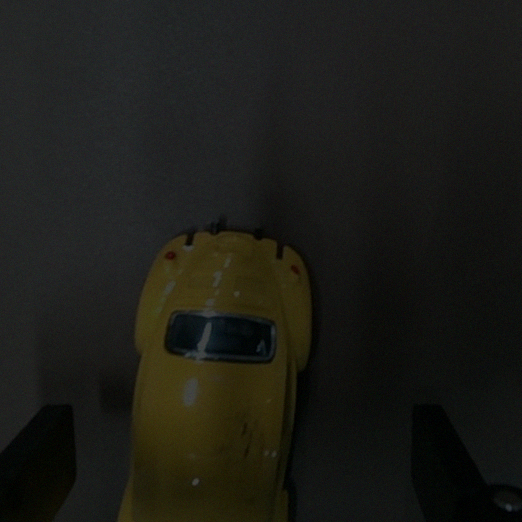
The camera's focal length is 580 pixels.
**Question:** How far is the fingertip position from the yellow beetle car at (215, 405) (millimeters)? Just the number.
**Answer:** 37

